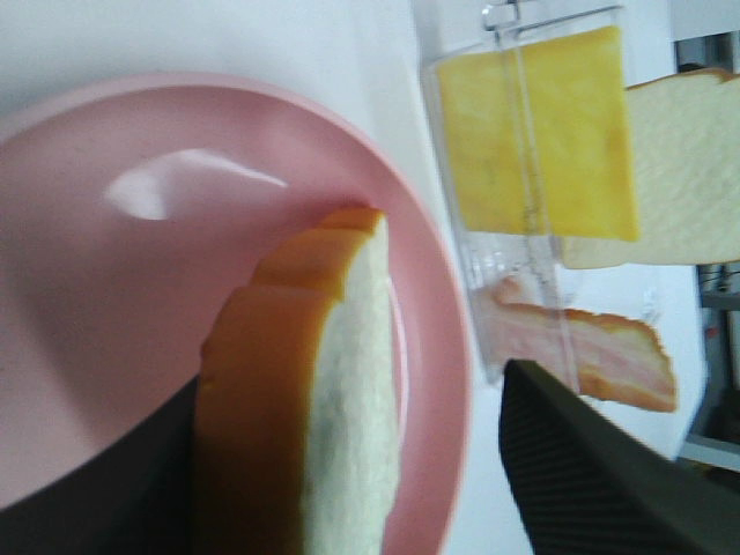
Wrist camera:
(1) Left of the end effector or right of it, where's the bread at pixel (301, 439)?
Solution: Left, judging by the image.
